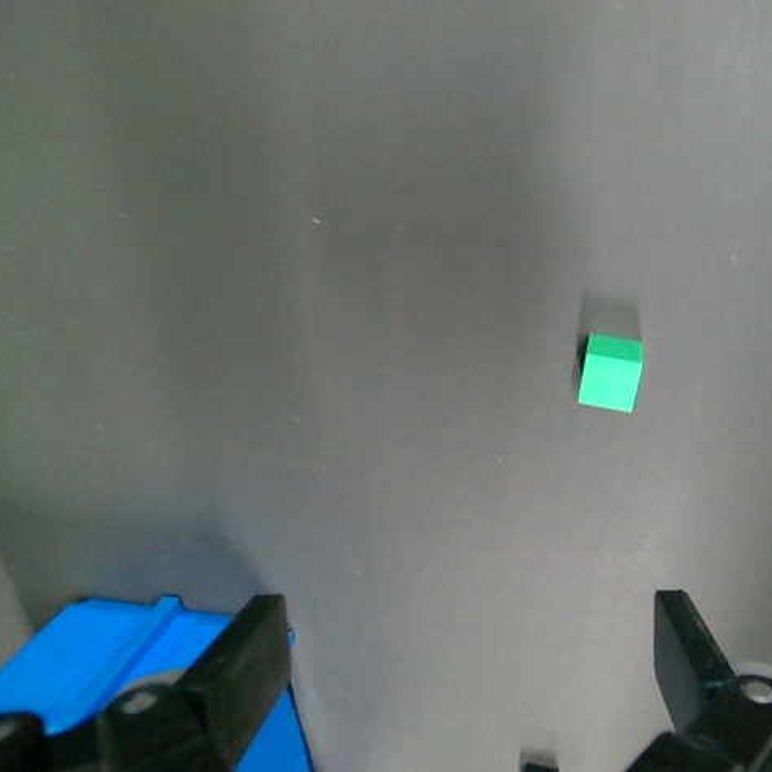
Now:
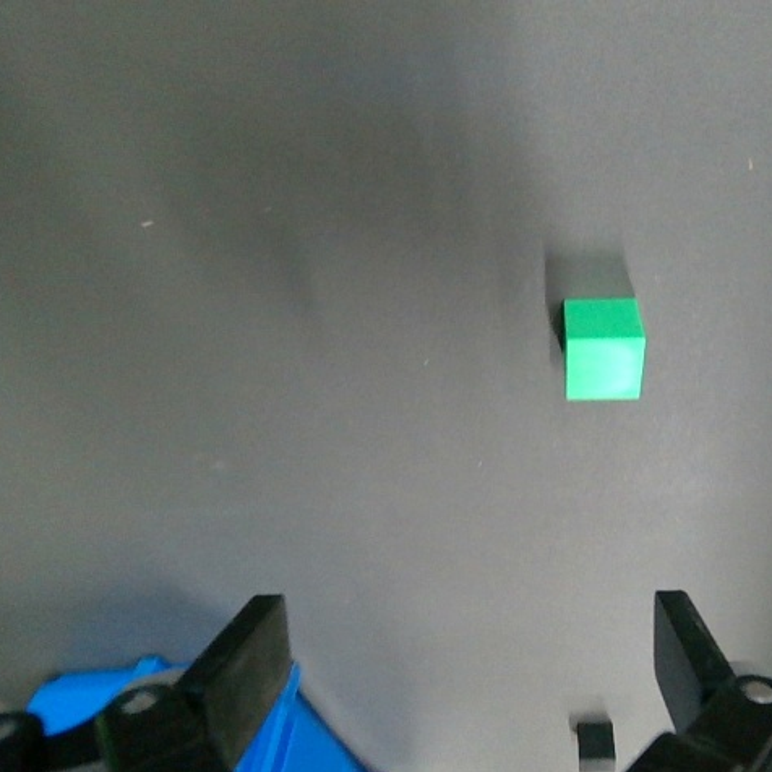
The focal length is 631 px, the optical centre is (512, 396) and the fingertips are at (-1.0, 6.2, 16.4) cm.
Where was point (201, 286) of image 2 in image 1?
[334, 272]
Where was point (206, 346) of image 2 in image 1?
[320, 318]
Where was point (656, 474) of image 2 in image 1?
[640, 484]
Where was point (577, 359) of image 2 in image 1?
[591, 371]
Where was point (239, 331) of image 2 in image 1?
[347, 312]
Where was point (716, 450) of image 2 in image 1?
[691, 468]
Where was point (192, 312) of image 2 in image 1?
[320, 290]
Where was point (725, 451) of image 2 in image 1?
[699, 470]
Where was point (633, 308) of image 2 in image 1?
[638, 346]
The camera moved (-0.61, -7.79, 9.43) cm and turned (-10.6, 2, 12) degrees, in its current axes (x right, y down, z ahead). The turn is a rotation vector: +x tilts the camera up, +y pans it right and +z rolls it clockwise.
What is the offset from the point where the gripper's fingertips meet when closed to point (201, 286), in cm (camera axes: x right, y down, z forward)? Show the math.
Same point in image 1: (334, 272)
Lens distortion: small
Corrected for the turn = (334, 272) rotated by (10.6, -2, -12) degrees = (264, 189)
Shift in y = 189 - 286 = -97 px
Pixels from centre = 189 - 396 = -207 px
Depth = (focal length * move down - pixels from centre * move ahead) / shift = (631 * (-7.79) - (-207) * 9.43) / (-97) = (-4915.49 - (-1952.01)) / (-97) = -2963.48 / (-97) = 30.6 cm
Right of the camera = (x - centre x) * depth / focal length = (201 - 512) * 30.6 / 631 = -15.1 cm
Down from the camera = (y - centre y) * depth / focal length = (286 - 396) * 30.6 / 631 = -5.3 cm
From the fingertips = (right, down, depth) - fingertips = (-15.1, -5.3, 30.6) - (-1.0, 6.2, 16.4) = (-14.1, -11.5, 14.2) cm
Between the fingers? no
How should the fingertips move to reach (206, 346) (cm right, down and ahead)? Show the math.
Same point in image 1: (320, 318)
Lens distortion: small
Corrected for the turn = (320, 318) rotated by (10.6, -2, -12) degrees = (263, 241)
Shift in y = 241 - 346 = -105 px
Pixels from centre = 241 - 396 = -155 px
Depth = (focal length * move down - pixels from centre * move ahead) / shift = (631 * (-7.79) - (-155) * 9.43) / (-105) = (-4915.49 - (-1461.65)) / (-105) = -3453.84 / (-105) = 32.9 cm
Right of the camera = (x - centre x) * depth / focal length = (206 - 512) * 32.9 / 631 = -16.0 cm
Down from the camera = (y - centre y) * depth / focal length = (346 - 396) * 32.9 / 631 = -2.6 cm
From the fingertips = (right, down, depth) - fingertips = (-16.0, -2.6, 32.9) - (-1.0, 6.2, 16.4) = (-15.0, -8.8, 16.5) cm
Between the fingers? no
